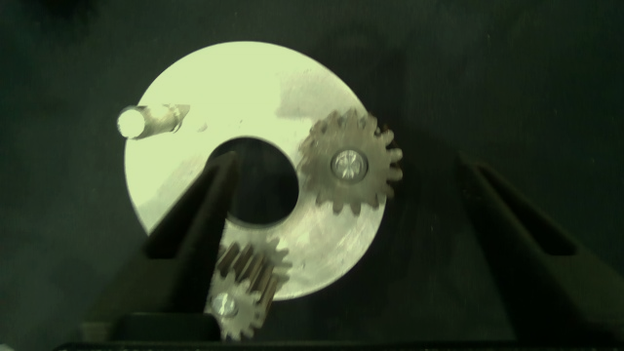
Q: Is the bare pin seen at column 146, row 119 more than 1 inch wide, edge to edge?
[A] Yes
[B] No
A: B
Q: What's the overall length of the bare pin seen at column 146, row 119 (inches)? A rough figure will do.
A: 1 inch
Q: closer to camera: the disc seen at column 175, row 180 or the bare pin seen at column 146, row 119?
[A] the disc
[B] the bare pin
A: B
